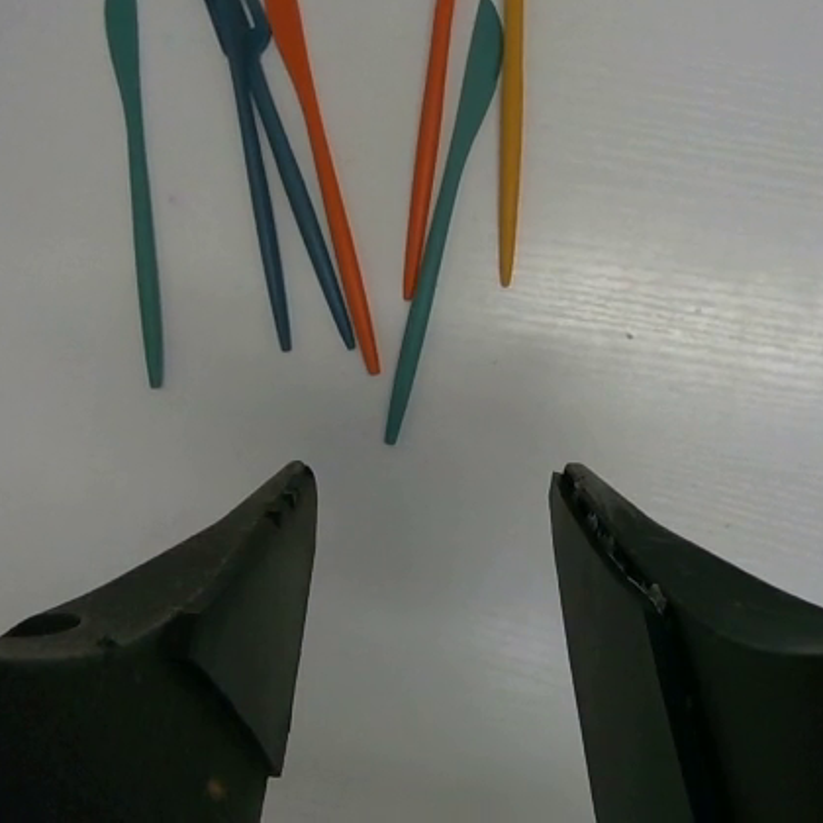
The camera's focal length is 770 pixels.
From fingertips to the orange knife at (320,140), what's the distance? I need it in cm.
21.1 centimeters
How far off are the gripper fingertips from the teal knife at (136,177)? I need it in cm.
24.3 centimeters
